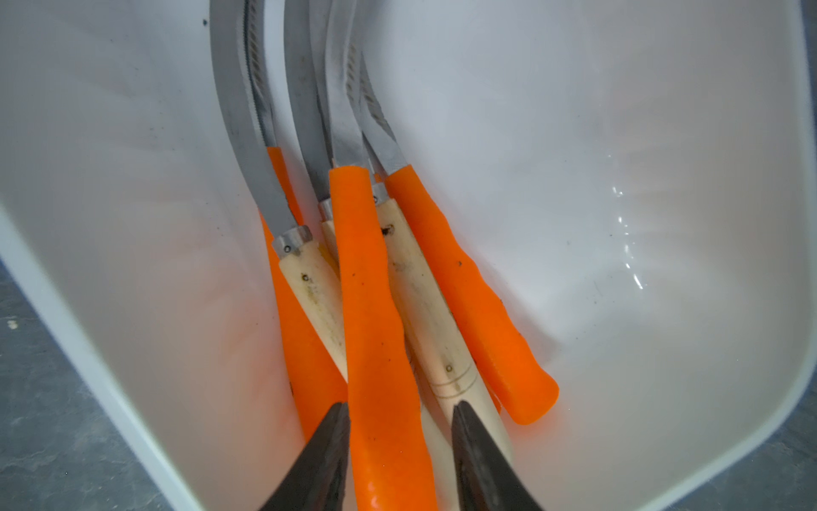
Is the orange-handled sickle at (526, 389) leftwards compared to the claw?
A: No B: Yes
A
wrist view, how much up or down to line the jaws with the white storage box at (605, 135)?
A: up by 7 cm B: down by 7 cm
A
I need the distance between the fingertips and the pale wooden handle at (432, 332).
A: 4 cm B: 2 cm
A
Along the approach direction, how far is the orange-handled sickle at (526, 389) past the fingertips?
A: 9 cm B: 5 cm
B
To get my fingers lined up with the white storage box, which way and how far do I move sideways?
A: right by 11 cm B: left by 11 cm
A
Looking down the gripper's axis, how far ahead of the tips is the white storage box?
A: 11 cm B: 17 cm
A
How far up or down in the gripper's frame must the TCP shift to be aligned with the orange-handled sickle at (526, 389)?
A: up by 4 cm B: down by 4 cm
B
